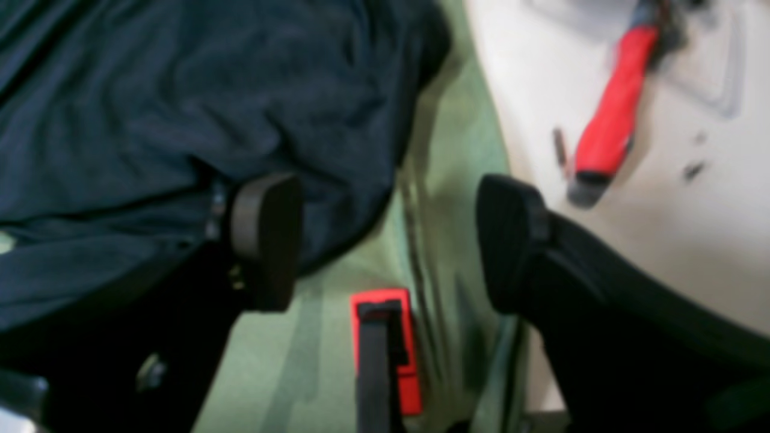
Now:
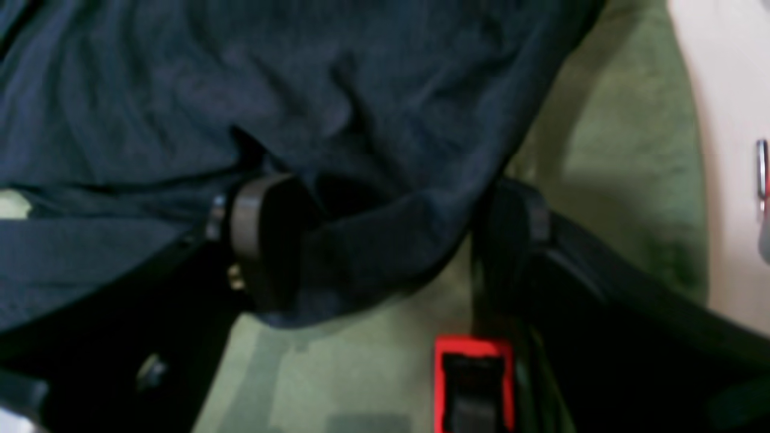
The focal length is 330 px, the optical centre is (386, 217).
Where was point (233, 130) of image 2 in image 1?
[191, 159]
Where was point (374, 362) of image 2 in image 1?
[308, 325]
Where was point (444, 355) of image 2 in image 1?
[357, 305]
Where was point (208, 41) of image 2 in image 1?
[172, 100]
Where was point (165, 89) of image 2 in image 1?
[137, 136]
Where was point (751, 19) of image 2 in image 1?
[529, 64]
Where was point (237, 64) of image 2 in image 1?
[195, 114]
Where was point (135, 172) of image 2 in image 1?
[109, 199]
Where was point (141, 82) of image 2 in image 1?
[117, 132]
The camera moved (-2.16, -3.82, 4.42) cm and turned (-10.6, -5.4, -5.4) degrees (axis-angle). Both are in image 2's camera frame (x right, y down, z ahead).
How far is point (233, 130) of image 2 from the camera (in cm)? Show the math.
Match in image 1: (191, 159)
Lens distortion: small
With the camera's turn undone = (191, 159) rotated by (10.6, 5.4, 5.4) degrees = (231, 81)
Disparity in y = 81 − 130 = -49 px
Pixels from centre = 81 − 217 = -136 px
Depth = (focal length × move down − pixels from centre × move ahead) ÷ disparity = (330 × (-3.82) − (-136) × 4.42) ÷ (-49) = (-1260.6 − (-601.12)) ÷ (-49) = -659.48 ÷ (-49) = 13.5 cm
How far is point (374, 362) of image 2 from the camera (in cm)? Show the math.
Match in image 1: (308, 325)
Lens distortion: small
With the camera's turn undone = (308, 325) rotated by (10.6, 5.4, 5.4) degrees = (336, 253)
Disparity in y = 253 − 362 = -109 px
Pixels from centre = 253 − 217 = 36 px
Depth = (focal length × move down − pixels from centre × move ahead) ÷ disparity = (330 × (-3.82) − 36 × 4.42) ÷ (-109) = (-1260.6 − 159.12) ÷ (-109) = -1419.72 ÷ (-109) = 13.0 cm
